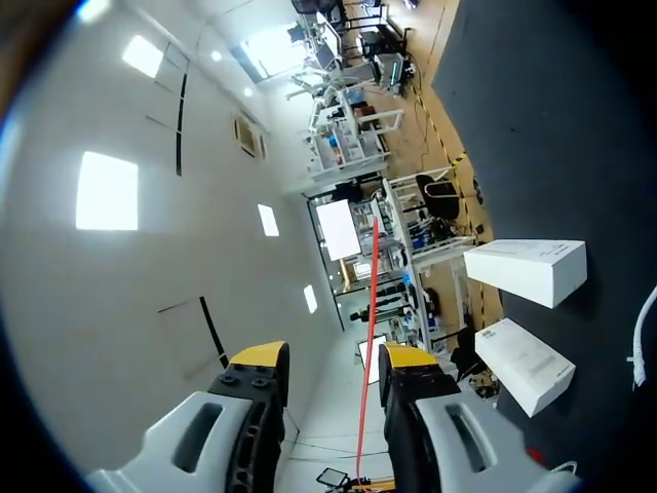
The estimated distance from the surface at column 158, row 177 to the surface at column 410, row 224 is 3.19 meters.
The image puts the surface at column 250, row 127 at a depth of 3.71 meters.
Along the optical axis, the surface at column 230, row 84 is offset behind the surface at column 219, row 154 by 0.42 meters.
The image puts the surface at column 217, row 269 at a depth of 2.11 meters.
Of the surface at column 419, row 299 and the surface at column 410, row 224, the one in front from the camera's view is the surface at column 419, row 299.
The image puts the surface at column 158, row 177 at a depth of 1.42 meters.
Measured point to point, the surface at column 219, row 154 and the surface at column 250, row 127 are 1.68 meters apart.
